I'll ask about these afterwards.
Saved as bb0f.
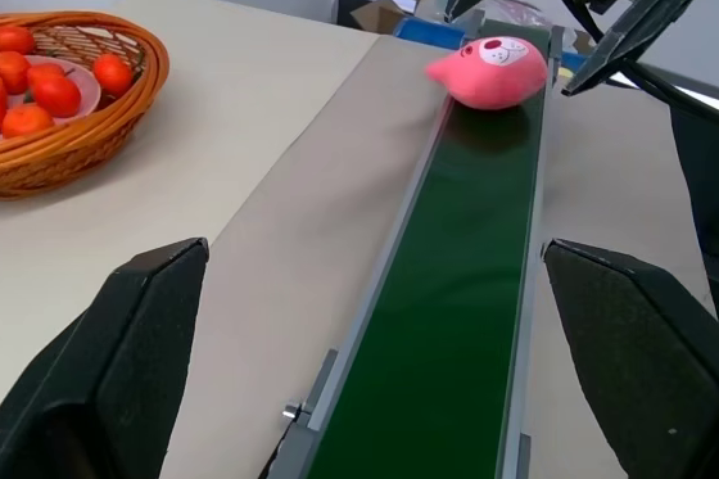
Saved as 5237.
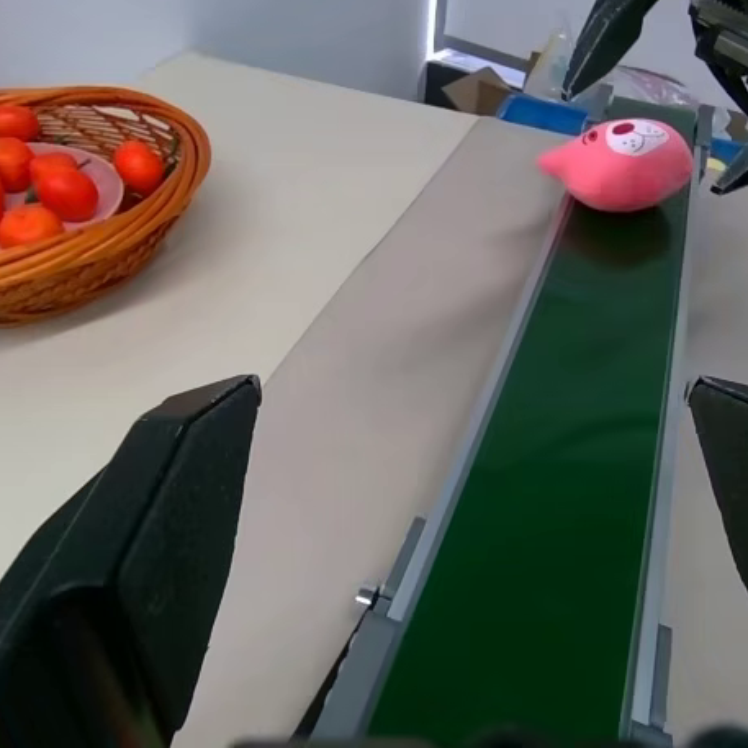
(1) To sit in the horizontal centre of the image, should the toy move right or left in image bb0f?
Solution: Left
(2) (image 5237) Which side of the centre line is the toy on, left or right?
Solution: Right
